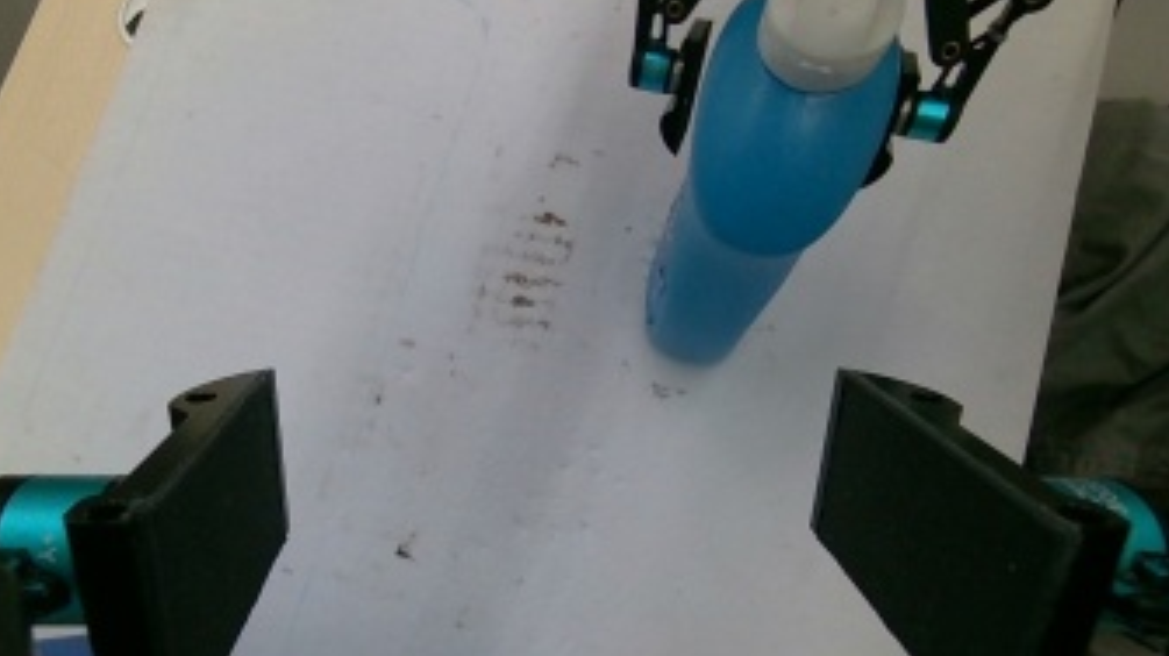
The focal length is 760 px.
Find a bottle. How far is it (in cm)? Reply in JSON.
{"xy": [790, 127], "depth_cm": 20.2}
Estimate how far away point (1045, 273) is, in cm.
35.2
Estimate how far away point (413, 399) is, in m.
0.375
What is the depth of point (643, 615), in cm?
34.4
